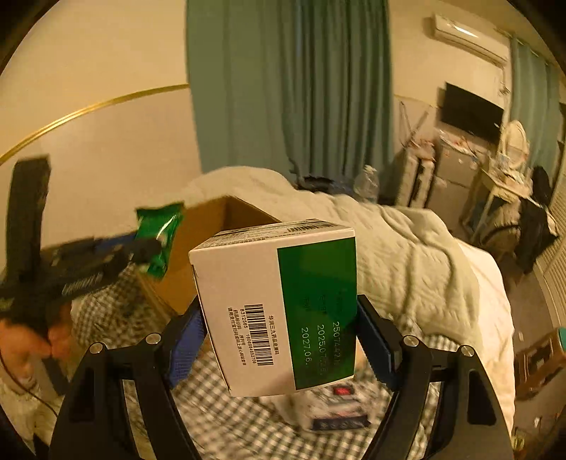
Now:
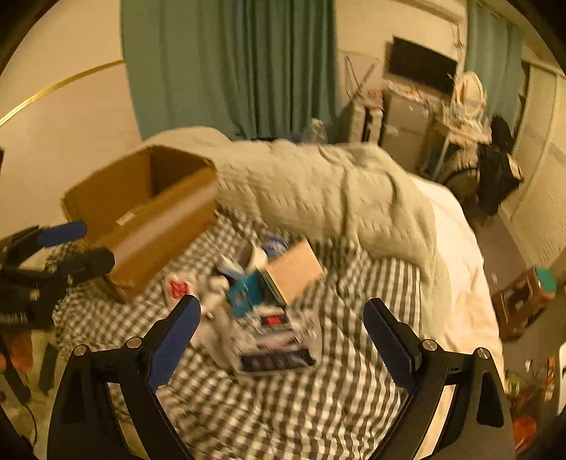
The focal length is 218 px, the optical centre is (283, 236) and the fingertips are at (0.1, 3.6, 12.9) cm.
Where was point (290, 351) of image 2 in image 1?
[353, 417]
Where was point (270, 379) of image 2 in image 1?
[330, 436]
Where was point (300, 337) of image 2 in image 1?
[365, 407]
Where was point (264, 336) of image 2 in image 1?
[335, 405]
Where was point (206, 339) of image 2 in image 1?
[277, 400]
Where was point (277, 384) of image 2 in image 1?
[336, 440]
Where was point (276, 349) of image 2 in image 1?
[344, 415]
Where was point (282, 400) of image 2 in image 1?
[339, 452]
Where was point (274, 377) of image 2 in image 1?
[334, 435]
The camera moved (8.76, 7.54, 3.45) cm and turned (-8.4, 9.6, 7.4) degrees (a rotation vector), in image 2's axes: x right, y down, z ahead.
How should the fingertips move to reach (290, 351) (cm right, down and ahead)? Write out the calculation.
Same point in image 1: (353, 417)
Lens distortion: too large to triangulate
Depth ≈ 25.3 cm
Right of the camera ≈ 1.0 cm
Down from the camera ≈ 14.9 cm
Offset = (right, down, depth) − fingertips = (1.0, 14.9, 25.3) − (0.1, 3.6, 12.9) = (0.9, 11.3, 12.4) cm
Would closing now pinch that exact spot? no
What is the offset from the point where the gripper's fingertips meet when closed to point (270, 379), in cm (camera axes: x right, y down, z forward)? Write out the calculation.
Same point in image 1: (330, 436)
Lens distortion: too large to triangulate
Depth ≈ 25.4 cm
Right of the camera ≈ -1.8 cm
Down from the camera ≈ 19.8 cm
Offset = (right, down, depth) − fingertips = (-1.8, 19.8, 25.4) − (0.1, 3.6, 12.9) = (-1.9, 16.2, 12.5) cm
Would closing now pinch that exact spot? no
